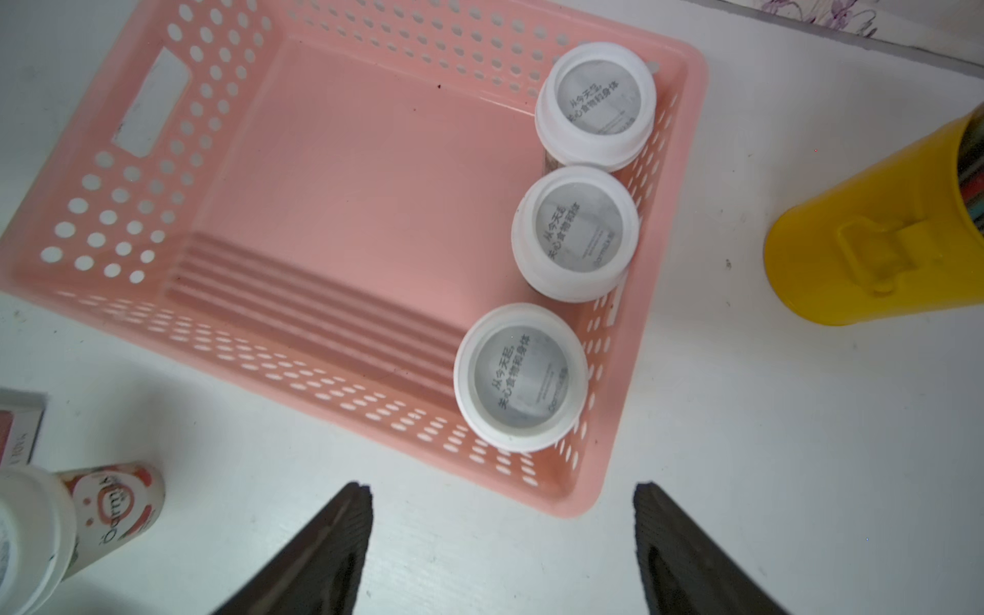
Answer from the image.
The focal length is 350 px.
### How far must I translate sideways so my jaws align with the yogurt cup at (x=520, y=362) in m? Format: JSON Positive means right.
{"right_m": 0.013}

### The yellow pencil cup at (x=876, y=250) is on the left or the right of the end effector? Format: JSON
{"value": "right"}

### Determine the vertical component, in the gripper camera image, of the yellow pencil cup at (x=876, y=250)'s offset from the gripper's pointing line. [m] Format: JSON Use signs: + is up.
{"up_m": 0.030}

### What's the approach-axis offset to the yogurt cup at (x=520, y=362) from the fingertips in m? Format: JSON
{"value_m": 0.091}

### remaining fingertip advance to the yellow pencil cup at (x=876, y=250) in m? Format: JSON
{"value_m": 0.118}

